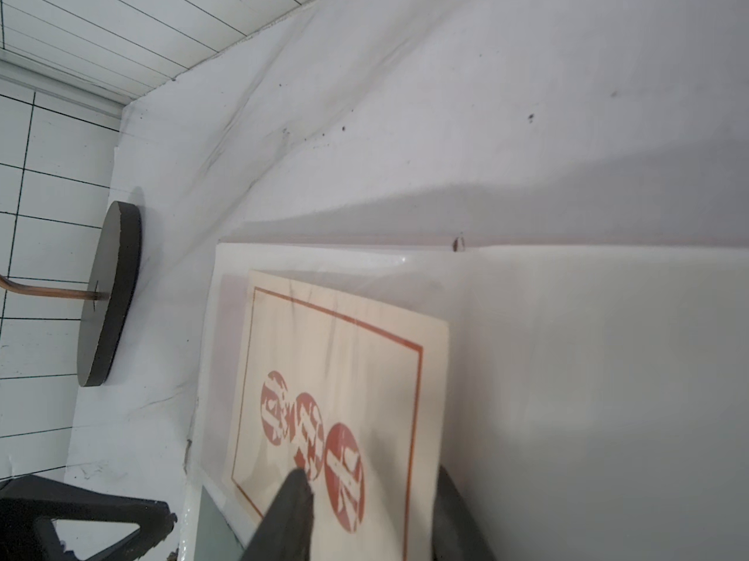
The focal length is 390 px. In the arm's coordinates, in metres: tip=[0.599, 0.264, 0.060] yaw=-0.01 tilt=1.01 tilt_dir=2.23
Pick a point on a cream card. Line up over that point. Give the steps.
Cream card: pixel (342, 359)
Going straight down, the gripper lands at: (409, 478)
Offset right in the picture ≈ -0.027 m
Offset up in the picture ≈ 0.030 m
Picture right, in the arm's axes = (cos(yaw), sin(yaw)) = (cos(-0.01), sin(-0.01)) = (1.000, -0.010)
Picture up, in the arm's axes = (-sin(yaw), cos(yaw)) = (0.010, 1.000)
Move = offset right * picture right + offset up * picture up = -0.027 * (1.000, -0.010) + 0.030 * (0.010, 1.000) = (-0.027, 0.030) m
Target = tip + move = (0.599, 0.264) + (-0.027, 0.030) = (0.572, 0.294) m
Distance to move = sqrt((-0.027)^2 + 0.030^2) = 0.040 m
Lined up to begin with (within 0.02 m)? 0.040 >= 0.02, so no
